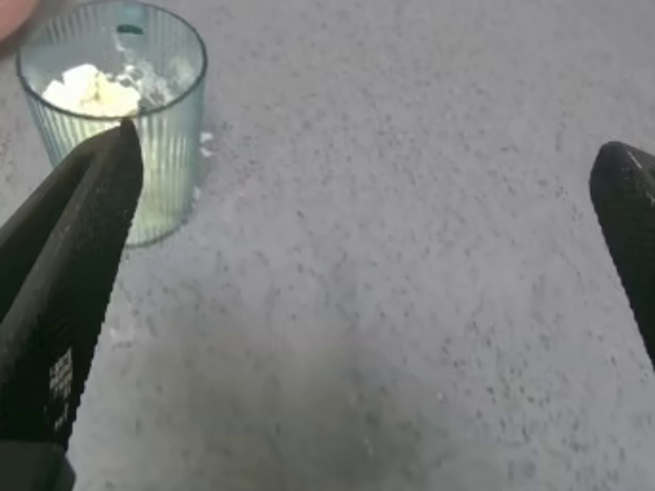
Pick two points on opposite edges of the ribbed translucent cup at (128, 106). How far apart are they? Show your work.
True size: about 12.8 cm
Endpoints: (84, 3), (179, 225)
Size in pixels = sqrt((179 - 84)^2 + (225 - 3)^2) = 241 px
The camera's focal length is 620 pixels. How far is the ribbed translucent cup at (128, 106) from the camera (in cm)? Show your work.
Depth = focal length * true size / size in pixels = 620 * 12.8 / 241 = 32.9 cm
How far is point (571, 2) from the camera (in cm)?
57.1
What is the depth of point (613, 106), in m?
0.484
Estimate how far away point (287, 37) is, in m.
0.482
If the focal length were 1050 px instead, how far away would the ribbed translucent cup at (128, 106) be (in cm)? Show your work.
Depth = focal length * true size / size in pixels = 1050 * 12.8 / 241 = 55.8 cm
